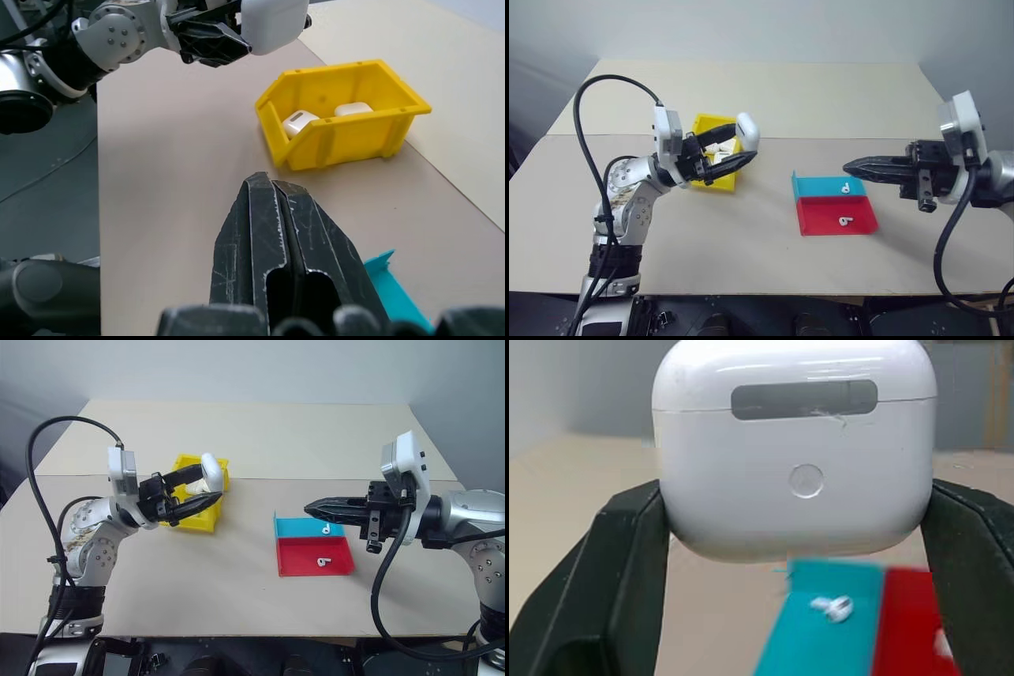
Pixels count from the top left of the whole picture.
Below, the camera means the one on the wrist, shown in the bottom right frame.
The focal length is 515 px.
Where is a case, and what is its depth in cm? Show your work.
Position in the image: (796, 435)
Opposite edges: (656, 447), (933, 434)
Apparent size = sqrt((933 - 656)**2 + (447 - 434)**2) = 277 px
Actual size ~ 4.9 cm
Distance from the camera = focal length * actual size / apparent size = 515 * 4.9 / 277 = 9.1 cm
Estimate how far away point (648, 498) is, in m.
0.091
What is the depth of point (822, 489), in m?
0.089
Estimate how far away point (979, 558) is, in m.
0.076
